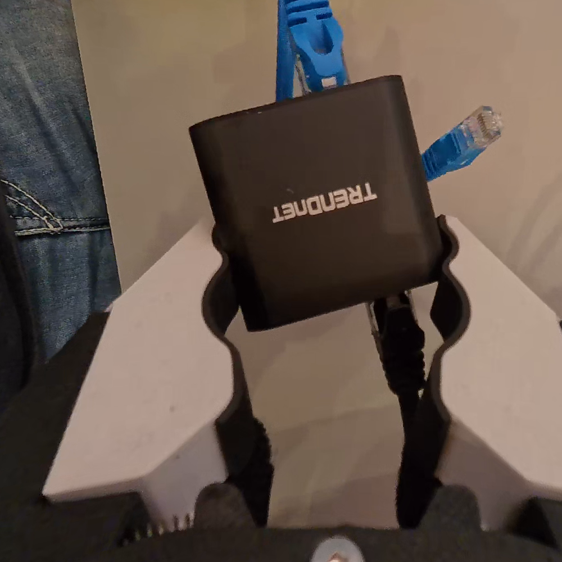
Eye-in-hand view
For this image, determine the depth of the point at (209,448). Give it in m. 0.071
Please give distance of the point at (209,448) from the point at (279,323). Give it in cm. 4.3
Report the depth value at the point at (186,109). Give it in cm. 32.8
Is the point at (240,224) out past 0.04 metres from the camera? yes
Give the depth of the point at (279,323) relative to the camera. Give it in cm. 11.1
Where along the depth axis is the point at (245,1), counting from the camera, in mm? 335
